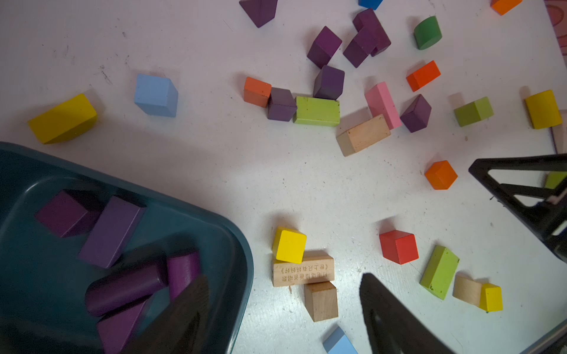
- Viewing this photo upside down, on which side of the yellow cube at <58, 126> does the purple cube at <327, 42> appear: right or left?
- left
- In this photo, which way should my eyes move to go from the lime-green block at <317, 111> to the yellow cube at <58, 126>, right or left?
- left
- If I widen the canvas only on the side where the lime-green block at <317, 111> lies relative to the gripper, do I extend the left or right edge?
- right
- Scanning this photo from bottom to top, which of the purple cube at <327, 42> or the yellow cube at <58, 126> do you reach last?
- the purple cube
